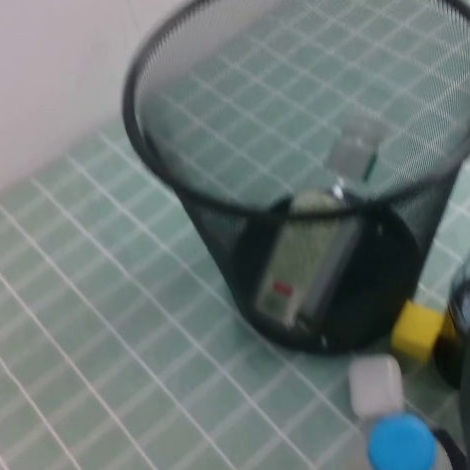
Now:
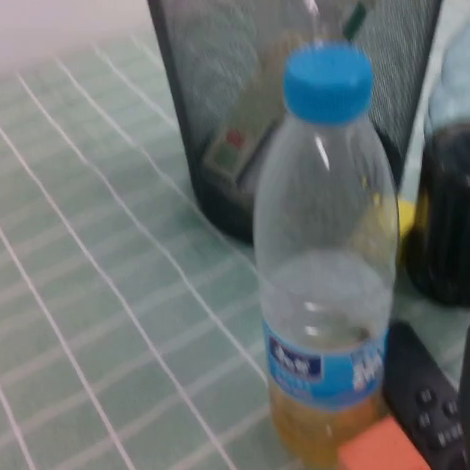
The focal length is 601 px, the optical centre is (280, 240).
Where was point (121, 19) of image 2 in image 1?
[112, 92]
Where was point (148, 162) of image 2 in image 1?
[185, 268]
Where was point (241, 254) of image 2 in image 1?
[293, 366]
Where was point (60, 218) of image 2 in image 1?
[127, 348]
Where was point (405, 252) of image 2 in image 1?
[433, 354]
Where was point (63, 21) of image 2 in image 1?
[60, 115]
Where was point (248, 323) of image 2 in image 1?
[315, 440]
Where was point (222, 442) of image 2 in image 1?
out of view
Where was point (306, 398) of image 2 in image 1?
out of view
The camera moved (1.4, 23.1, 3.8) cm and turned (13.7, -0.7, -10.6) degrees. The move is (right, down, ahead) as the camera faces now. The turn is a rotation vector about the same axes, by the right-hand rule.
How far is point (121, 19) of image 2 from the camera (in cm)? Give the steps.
In image 1: (112, 92)
Lens distortion: small
Without the rotation = (112, 92) rotated by (-13.7, 0.7, 10.6) degrees = (141, 212)
Shift in y = 212 - 19 = 193 px
Pixels from centre = 212 - 240 = -28 px
Depth = (focal length · move down - pixels from centre · move ahead) / shift = (601 · 23.1 - (-28) · 3.8) / 193 = (13883.1 - (-106.4)) / 193 = 13989.5 / 193 = 72.5 cm
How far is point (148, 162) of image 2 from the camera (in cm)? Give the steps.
In image 1: (185, 268)
Lens distortion: small
Without the rotation = (185, 268) rotated by (-13.7, 0.7, 10.6) degrees = (172, 397)
Shift in y = 397 - 162 = 235 px
Pixels from centre = 397 - 240 = 157 px
Depth = (focal length · move down - pixels from centre · move ahead) / shift = (601 · 23.1 - 157 · 3.8) / 235 = (13883.1 - 596.6) / 235 = 13286.5 / 235 = 56.5 cm
